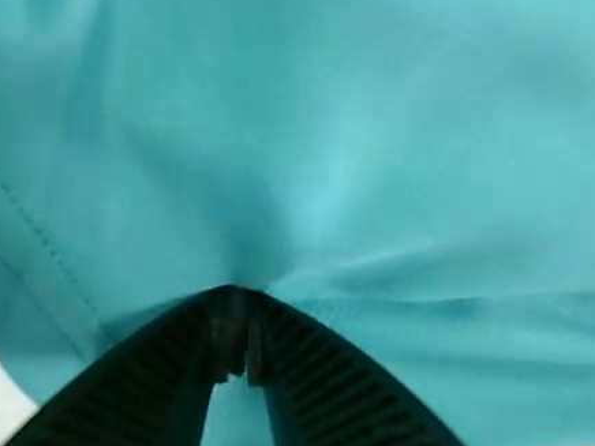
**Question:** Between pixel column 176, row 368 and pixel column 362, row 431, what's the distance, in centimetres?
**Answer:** 3.2cm

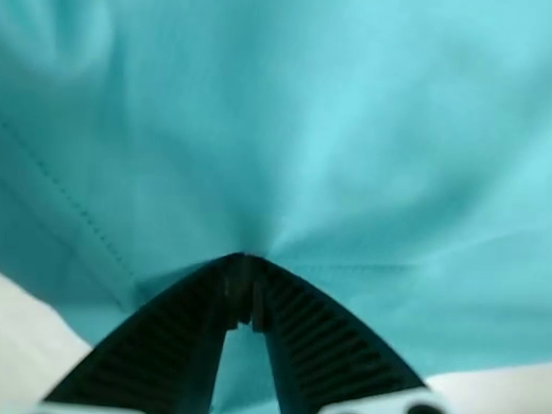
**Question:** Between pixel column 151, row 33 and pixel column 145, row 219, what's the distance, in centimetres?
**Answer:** 5.0cm

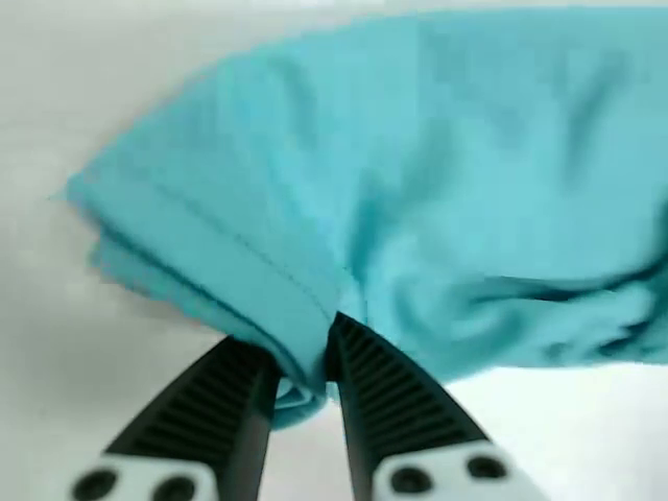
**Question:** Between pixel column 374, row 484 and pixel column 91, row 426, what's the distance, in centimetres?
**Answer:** 17.4cm

